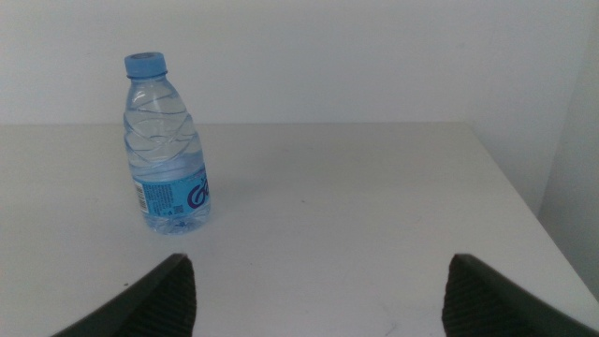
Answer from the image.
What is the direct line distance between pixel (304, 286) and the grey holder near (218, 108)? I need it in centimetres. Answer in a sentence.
I'd need a view that shows the grey holder, and this one doesn't.

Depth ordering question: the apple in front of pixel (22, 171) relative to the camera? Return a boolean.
This image doesn't seem to have an apple in it.

